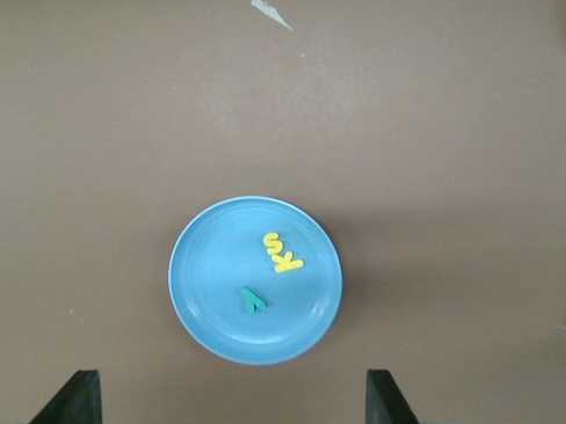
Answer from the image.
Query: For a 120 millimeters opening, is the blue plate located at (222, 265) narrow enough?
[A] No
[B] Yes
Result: [A] No
